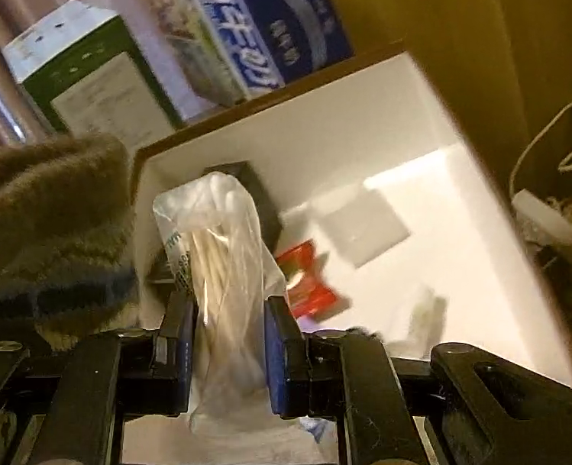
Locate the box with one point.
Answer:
(420, 117)

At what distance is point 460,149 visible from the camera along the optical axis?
35.6cm

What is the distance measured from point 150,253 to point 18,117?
1.31 m

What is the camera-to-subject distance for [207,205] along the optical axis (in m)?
0.15

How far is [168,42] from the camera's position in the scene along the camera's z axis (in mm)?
722

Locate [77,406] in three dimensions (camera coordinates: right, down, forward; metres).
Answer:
(-0.027, 0.024, 0.071)

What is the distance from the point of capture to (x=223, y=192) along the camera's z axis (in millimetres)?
151

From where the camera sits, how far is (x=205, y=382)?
127 millimetres

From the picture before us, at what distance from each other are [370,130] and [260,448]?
381 mm

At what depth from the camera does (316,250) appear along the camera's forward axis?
47.2cm

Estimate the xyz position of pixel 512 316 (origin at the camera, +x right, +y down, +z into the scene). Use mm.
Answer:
(148, 57, 350)

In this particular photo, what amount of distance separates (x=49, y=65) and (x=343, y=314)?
36.3cm

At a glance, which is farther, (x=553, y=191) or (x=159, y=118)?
(x=553, y=191)

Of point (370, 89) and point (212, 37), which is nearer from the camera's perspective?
point (370, 89)

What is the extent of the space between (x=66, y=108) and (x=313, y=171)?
257 millimetres

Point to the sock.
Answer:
(15, 232)

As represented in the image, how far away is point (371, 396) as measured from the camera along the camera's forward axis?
0.08 metres

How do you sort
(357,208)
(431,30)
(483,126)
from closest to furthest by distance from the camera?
(357,208)
(431,30)
(483,126)

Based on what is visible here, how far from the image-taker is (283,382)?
97mm
